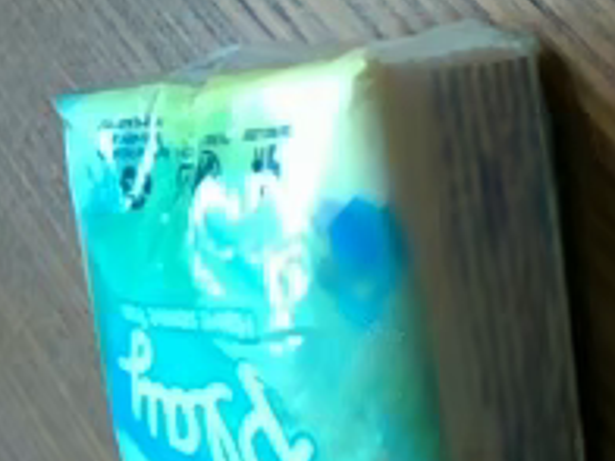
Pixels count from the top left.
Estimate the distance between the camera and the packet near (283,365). 87 mm
